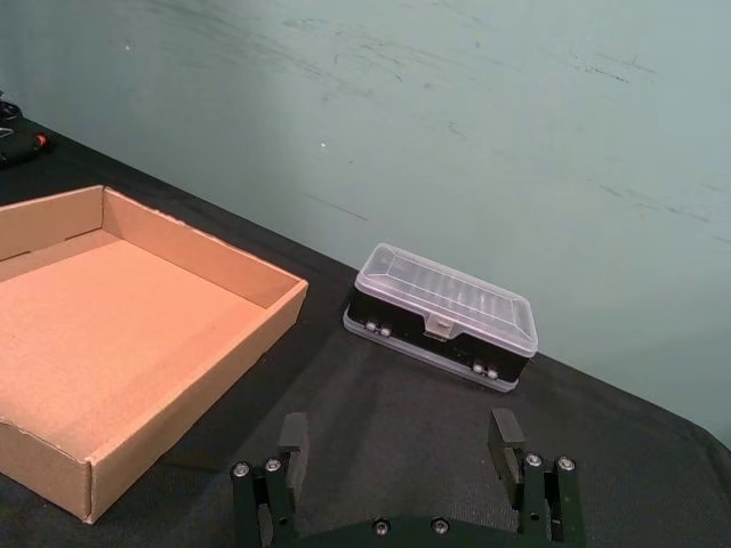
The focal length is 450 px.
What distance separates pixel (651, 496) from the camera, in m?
~0.331 m.
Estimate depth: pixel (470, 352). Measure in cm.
~36.9 cm.
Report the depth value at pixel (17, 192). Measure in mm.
~403 mm.
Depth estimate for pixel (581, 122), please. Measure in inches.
~23.2 in.
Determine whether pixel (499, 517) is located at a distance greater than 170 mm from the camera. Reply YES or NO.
YES.
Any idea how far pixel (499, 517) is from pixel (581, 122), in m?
~0.516 m.
